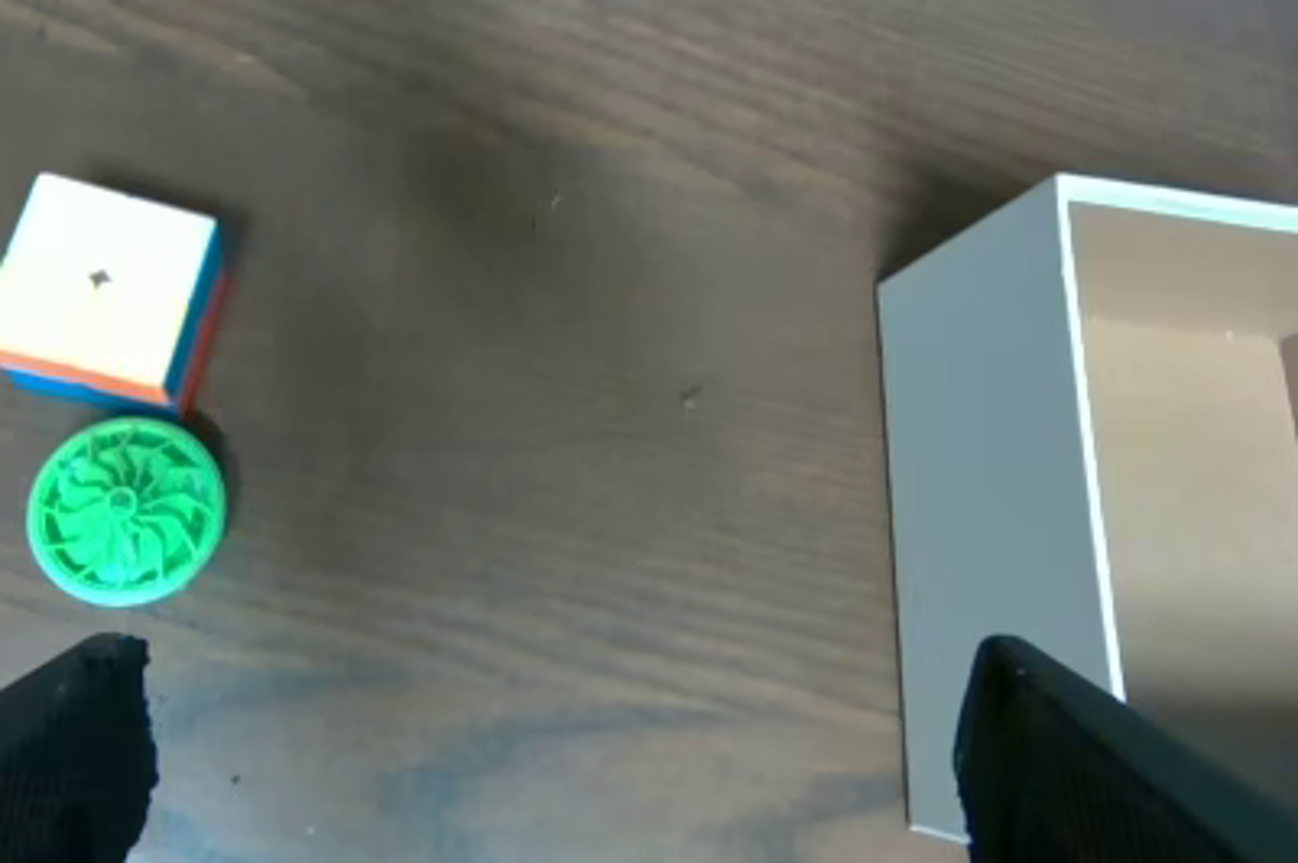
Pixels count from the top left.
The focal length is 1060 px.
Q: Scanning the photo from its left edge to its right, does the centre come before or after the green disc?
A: after
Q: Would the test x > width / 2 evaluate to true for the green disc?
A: no
